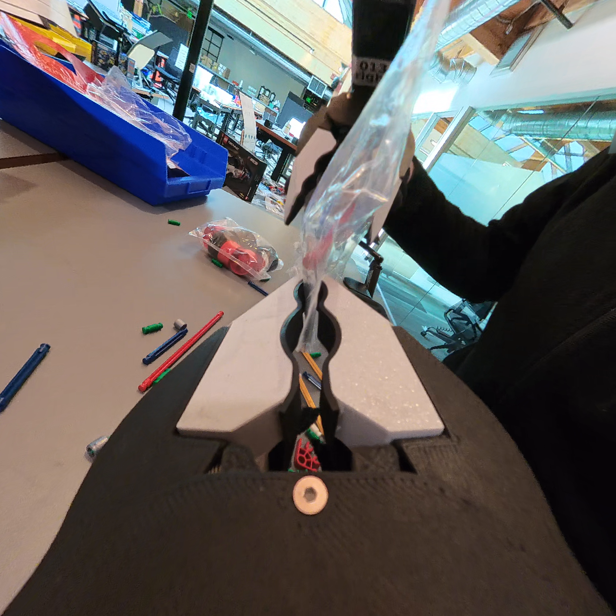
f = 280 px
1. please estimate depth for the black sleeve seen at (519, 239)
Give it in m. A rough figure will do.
0.38 metres or so.
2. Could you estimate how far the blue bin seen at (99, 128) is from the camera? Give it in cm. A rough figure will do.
Maybe 40 centimetres.
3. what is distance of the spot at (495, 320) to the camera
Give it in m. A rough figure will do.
It's 0.34 metres away.
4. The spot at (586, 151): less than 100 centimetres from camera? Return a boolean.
false
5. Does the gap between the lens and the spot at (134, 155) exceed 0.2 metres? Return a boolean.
true
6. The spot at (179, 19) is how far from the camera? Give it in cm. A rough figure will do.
It's roughly 488 centimetres from the lens.
